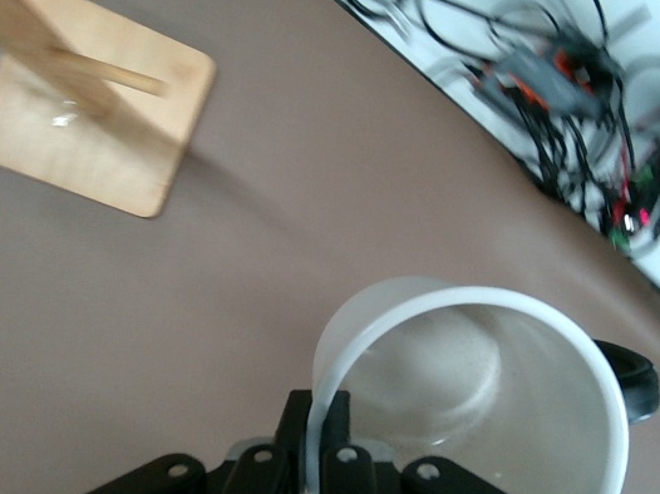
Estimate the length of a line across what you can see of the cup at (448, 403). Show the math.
Physical size: about 9.9 cm
Edge pixels: (313, 390), (626, 422)
Apparent size = sqrt((626 - 313)^2 + (422 - 390)^2) = 315 px
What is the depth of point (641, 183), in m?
0.572
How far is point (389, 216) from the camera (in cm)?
50.7
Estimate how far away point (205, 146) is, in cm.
45.6
